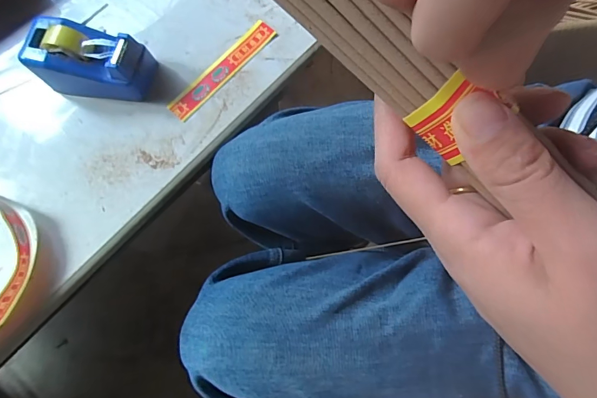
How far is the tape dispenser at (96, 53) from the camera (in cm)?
37.6
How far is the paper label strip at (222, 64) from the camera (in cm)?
40.5
